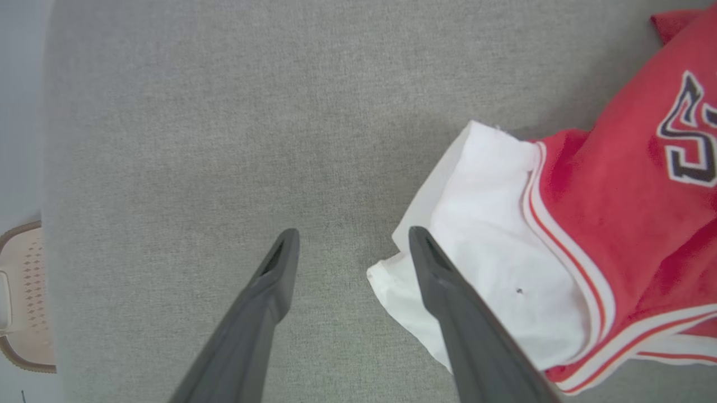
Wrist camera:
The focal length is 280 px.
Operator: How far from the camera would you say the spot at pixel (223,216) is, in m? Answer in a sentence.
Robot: The spot at pixel (223,216) appears at a camera distance of 0.195 m.
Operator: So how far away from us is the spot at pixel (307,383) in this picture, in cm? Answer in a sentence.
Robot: The spot at pixel (307,383) lies at roughly 19.4 cm from the camera.
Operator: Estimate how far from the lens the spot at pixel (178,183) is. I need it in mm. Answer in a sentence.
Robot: In this image, the depth of the spot at pixel (178,183) is roughly 201 mm.
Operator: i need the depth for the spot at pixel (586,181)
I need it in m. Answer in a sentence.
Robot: The estimated depth of the spot at pixel (586,181) from the camera is 0.141 m.
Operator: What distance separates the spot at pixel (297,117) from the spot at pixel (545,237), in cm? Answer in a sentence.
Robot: As the crow flies, the spot at pixel (297,117) to the spot at pixel (545,237) is 17.0 cm.
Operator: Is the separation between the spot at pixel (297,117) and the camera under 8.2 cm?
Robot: no
